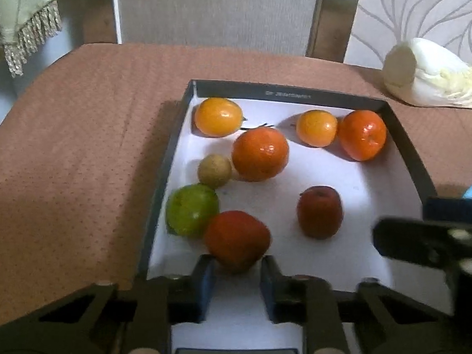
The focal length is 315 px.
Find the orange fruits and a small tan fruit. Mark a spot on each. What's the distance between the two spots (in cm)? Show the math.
Orange fruits: at (260, 154), depth ≈ 20.2 cm
Small tan fruit: at (214, 170), depth ≈ 20.6 cm
Difference in the image plane ≈ 3.2 cm
Depth difference = 20.6 - 20.2 = 0.4 cm
Distance = √(difference in the image plane² + depth difference²) = √(3.2² + 0.4²) = 3.2 cm
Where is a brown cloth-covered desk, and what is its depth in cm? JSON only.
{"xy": [49, 162], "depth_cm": 22.5}
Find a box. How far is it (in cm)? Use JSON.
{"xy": [412, 162], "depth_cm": 20.5}
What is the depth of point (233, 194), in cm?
21.5
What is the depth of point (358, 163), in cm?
24.6
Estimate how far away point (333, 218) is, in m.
0.181
